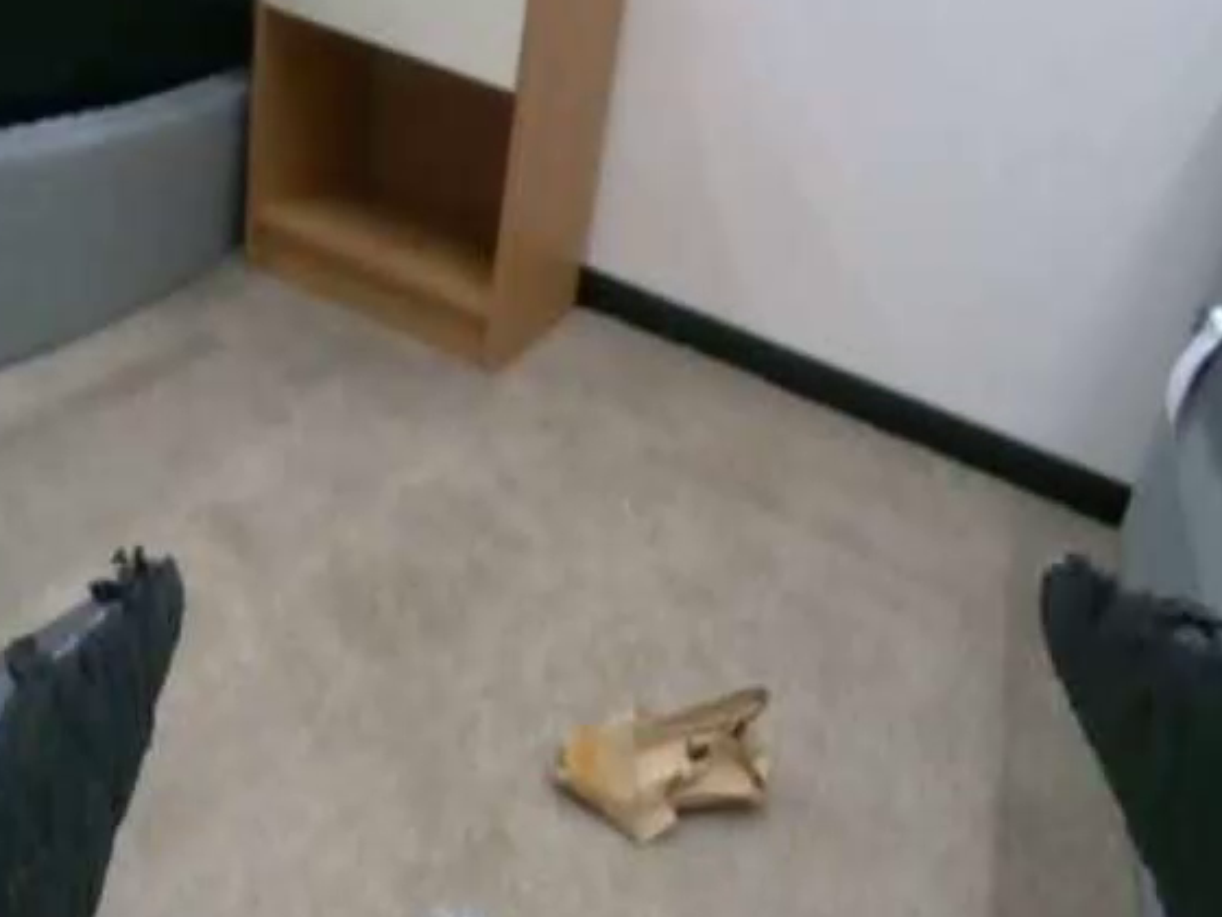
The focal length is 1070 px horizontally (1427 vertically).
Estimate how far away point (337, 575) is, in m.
1.011
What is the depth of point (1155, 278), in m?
1.367
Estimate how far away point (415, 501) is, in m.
1.143
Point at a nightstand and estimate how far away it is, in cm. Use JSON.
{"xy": [437, 5], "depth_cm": 130.7}
